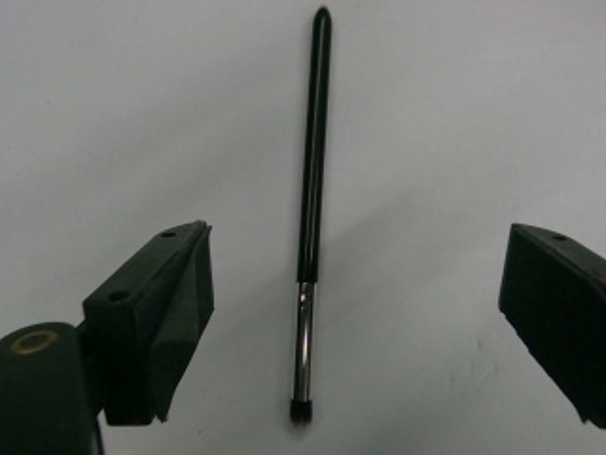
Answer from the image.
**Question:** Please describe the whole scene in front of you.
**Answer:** I see a plain, pale grey-white surface with a single thin brush lying on it, its bristle end towards the bottom of the view. The brush has a glossy black handle, a silver metal section and short dark bristles. My dark gripper fingers are open on either side of it.

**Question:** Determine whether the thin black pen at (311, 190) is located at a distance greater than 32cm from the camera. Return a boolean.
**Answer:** False

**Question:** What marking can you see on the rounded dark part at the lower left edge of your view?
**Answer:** It has a brownish ring-shaped mark on it.

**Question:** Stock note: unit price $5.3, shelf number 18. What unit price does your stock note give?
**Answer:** The unit price is $5.3.

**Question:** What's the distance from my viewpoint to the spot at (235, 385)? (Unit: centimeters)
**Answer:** 14.3

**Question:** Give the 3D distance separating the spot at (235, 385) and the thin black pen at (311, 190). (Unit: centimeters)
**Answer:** 7.3

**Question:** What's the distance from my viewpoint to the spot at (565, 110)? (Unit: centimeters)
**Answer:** 15.2

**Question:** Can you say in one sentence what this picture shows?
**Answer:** A slim brush with a black handle and a shiny silver metal section lies on a pale surface between my two dark gripper fingers.

